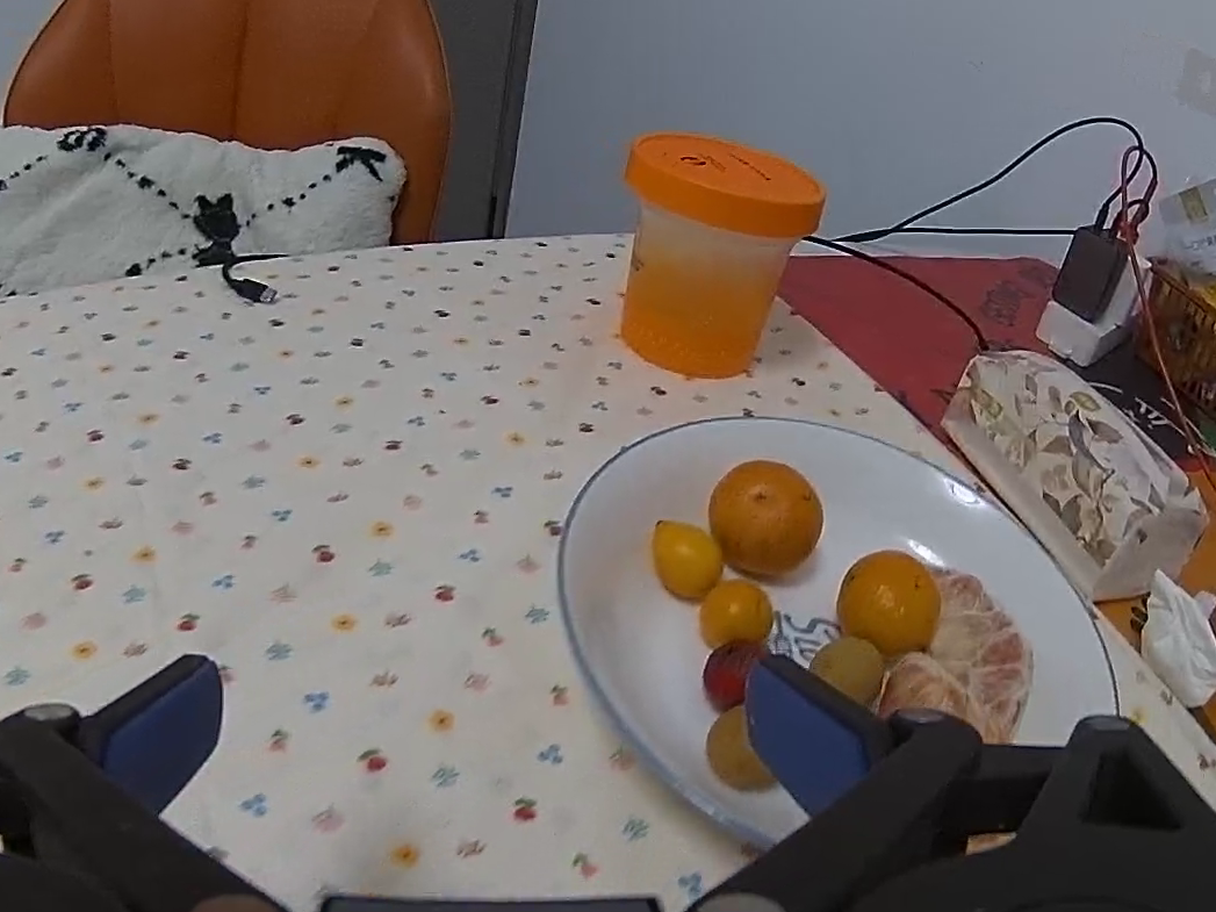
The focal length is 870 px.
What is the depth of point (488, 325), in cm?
45.0
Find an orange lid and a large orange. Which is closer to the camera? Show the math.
Orange lid: pixel (726, 185), depth: about 37.6 cm
Large orange: pixel (764, 509), depth: about 29.4 cm
Compare the depths: 29.4 < 37.6
Closer: large orange
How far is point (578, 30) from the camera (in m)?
1.497
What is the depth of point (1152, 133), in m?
0.612
